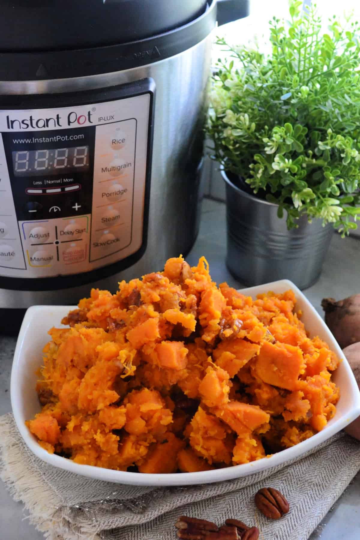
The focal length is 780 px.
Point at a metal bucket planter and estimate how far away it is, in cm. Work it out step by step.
Position in the image: (271, 242)
Opposite edges: (226, 215), (320, 272)
Size in pixels = sqrt((320 - 226)**2 + (272 - 215)**2) = 110 px
Physical size ~ 10.4 cm
Distance = focal length * physical size / size in pixels = 780 * 10.4 / 110 = 73.7 cm
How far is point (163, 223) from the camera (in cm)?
68.3
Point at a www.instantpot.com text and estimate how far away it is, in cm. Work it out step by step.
Position in the image: (48, 139)
Opposite edges: (12, 141), (83, 136)
Size in pixels = sqrt((83 - 12)**2 + (141 - 136)**2) = 71 px
Physical size ~ 5.1 cm
Distance = focal length * physical size / size in pixels = 780 * 5.1 / 71 = 56.0 cm
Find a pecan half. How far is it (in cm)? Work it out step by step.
Position in the image: (271, 502)
Opposite edges: (257, 492), (286, 513)
Size in pixels = sqrt((286 - 257)**2 + (513 - 492)**2) = 36 px
Physical size ~ 2.6 cm
Distance = focal length * physical size / size in pixels = 780 * 2.6 / 36 = 56.3 cm
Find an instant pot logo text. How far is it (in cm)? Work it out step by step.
Position in the image: (48, 121)
Opposite edges: (6, 124), (91, 118)
Size in pixels = sqrt((91 - 6)**2 + (124 - 118)**2) = 85 px
Physical size ~ 6.0 cm
Distance = focal length * physical size / size in pixels = 780 * 6.0 / 85 = 55.1 cm
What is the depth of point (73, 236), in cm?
62.8
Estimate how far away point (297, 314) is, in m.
0.642
